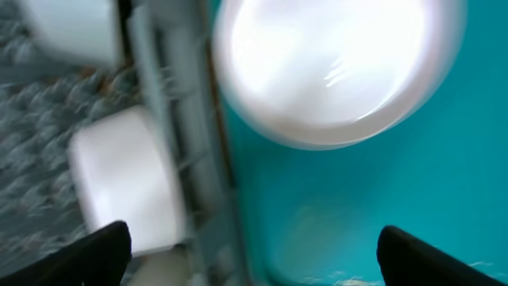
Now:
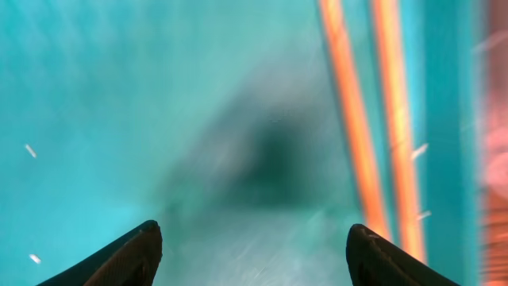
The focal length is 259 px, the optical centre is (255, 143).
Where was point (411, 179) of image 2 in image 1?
out of view
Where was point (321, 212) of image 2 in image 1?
out of view
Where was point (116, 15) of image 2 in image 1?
out of view
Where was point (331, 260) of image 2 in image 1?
out of view
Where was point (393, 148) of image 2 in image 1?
out of view
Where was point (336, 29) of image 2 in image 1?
out of view
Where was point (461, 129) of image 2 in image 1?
out of view
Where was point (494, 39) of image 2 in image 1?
out of view
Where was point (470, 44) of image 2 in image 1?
out of view
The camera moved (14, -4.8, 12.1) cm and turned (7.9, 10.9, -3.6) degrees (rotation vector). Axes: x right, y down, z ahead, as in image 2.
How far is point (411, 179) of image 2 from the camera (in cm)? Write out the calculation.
Same point in image 1: out of view, so can't triangulate
Estimated depth ≈ 12.0 cm
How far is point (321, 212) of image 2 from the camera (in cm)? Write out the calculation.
Same point in image 1: out of view, so can't triangulate
Estimated depth ≈ 12.3 cm
